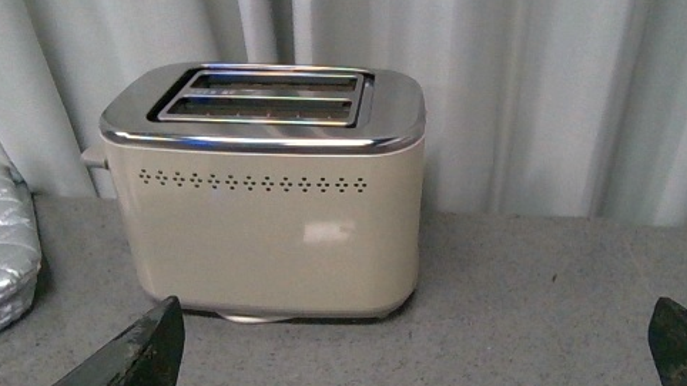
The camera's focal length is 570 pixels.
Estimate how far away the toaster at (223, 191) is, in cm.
44.1
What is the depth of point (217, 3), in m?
0.576
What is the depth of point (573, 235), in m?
0.608
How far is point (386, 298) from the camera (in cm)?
47.5
